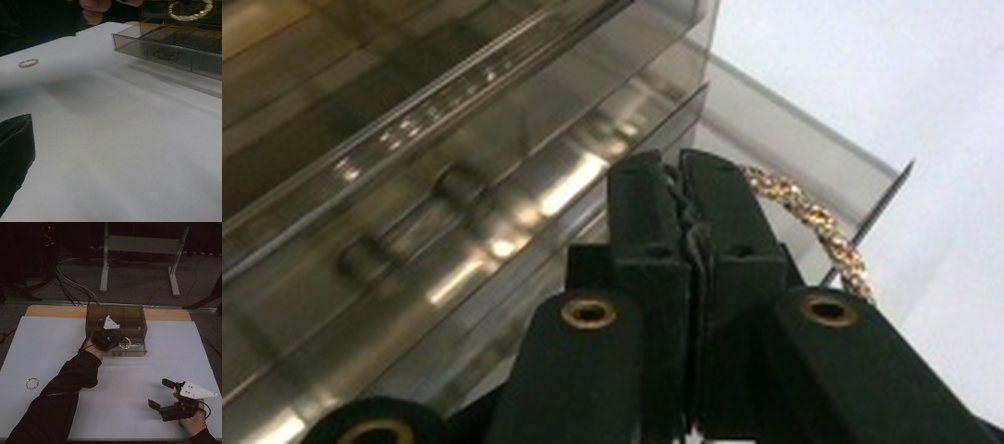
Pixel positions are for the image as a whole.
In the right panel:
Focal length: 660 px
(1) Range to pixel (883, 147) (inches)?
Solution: Approximately 10.8 in.
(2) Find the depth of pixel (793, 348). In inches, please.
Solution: Looks like 2.8 in.
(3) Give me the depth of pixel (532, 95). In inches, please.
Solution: 6.0 in or so.
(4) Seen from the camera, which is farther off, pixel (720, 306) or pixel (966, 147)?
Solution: Pixel (966, 147), it's more distant.
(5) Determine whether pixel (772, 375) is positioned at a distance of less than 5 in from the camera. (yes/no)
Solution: yes
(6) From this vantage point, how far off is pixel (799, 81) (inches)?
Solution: About 11.7 in.
